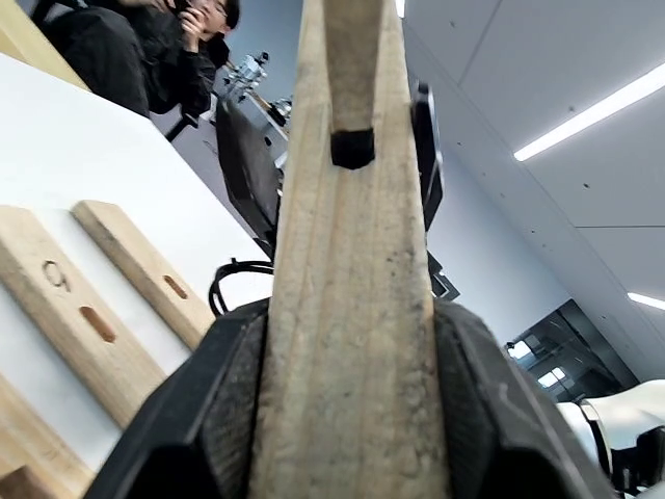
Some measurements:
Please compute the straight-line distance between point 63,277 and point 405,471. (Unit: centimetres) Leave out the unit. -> 26.7
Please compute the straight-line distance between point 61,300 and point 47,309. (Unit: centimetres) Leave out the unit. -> 1.0
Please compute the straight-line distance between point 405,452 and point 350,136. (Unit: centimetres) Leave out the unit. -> 8.6
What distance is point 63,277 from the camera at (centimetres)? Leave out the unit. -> 22.3
